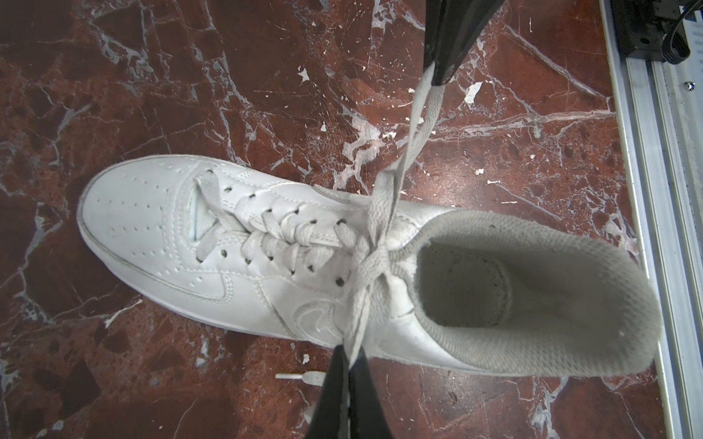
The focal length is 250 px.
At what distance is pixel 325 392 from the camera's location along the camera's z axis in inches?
2.74

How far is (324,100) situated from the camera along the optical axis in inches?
8.61

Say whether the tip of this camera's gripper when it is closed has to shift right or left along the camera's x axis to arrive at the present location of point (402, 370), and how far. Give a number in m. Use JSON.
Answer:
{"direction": "right", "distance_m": 0.040}

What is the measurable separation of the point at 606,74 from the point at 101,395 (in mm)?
505

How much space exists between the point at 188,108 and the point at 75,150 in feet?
0.284

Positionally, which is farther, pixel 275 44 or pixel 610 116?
pixel 610 116

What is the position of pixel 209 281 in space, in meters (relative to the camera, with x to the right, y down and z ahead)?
(-0.071, 0.030, 0.125)

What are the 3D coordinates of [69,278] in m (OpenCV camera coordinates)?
(-0.199, 0.040, 0.174)

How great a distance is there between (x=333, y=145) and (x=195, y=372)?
0.188 m

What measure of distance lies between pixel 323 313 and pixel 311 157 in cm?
13.3

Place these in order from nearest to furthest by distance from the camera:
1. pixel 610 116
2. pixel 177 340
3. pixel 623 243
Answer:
pixel 177 340 → pixel 623 243 → pixel 610 116

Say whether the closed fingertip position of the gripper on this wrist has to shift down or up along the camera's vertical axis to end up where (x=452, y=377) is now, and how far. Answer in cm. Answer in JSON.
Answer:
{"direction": "down", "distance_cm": 6.2}

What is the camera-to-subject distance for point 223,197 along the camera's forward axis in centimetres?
12.4

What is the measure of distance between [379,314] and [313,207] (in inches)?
2.17

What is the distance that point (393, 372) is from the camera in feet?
0.605

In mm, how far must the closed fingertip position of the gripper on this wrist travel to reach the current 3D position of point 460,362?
48

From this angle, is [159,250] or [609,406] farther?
[609,406]

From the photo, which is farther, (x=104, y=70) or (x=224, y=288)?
(x=104, y=70)

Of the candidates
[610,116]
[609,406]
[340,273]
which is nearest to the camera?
[340,273]

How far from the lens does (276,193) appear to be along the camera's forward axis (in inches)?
5.08

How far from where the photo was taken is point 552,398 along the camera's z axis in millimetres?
193

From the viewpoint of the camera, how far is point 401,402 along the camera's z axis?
0.182m

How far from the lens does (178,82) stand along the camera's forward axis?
0.208m

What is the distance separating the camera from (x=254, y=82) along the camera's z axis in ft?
0.705

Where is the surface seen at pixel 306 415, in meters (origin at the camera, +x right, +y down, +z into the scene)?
(-0.031, 0.130, 0.174)

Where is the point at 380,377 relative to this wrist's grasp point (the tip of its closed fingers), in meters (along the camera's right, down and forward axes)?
(0.023, 0.059, 0.089)

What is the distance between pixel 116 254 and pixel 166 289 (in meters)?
0.033
